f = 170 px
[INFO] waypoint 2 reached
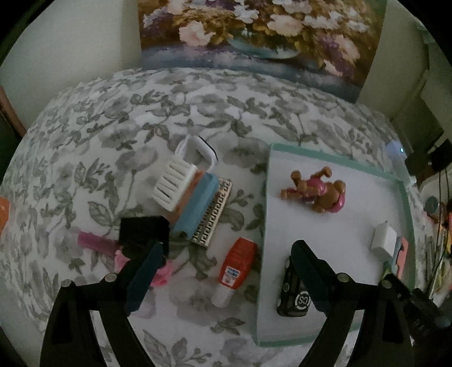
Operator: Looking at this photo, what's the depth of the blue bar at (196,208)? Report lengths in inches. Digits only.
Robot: 6.2
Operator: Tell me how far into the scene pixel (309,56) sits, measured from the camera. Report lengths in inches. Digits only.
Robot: 11.5
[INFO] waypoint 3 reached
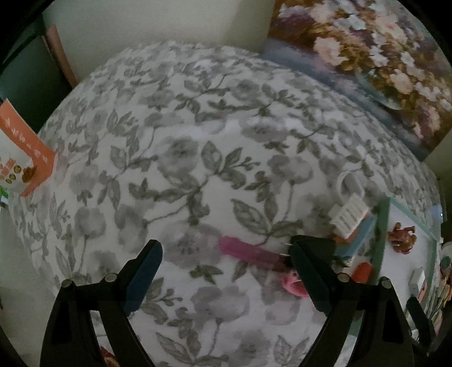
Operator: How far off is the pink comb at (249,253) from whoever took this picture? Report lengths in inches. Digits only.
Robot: 7.0
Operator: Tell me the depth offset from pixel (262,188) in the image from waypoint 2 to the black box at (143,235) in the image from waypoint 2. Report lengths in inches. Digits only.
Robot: -2.4
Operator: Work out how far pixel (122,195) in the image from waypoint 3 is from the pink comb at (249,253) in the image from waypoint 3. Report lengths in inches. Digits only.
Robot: 7.0
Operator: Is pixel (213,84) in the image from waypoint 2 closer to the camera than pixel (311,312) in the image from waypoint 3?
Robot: no
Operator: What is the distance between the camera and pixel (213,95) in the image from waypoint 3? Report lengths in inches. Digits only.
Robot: 11.2
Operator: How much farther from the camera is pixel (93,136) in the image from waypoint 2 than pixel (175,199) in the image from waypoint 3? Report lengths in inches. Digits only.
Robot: 1.2
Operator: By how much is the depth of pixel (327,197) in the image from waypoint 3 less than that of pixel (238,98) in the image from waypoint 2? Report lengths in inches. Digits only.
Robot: 3.1
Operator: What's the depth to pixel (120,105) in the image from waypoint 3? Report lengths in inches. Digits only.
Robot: 10.8
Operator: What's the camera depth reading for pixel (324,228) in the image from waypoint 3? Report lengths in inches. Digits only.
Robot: 7.9
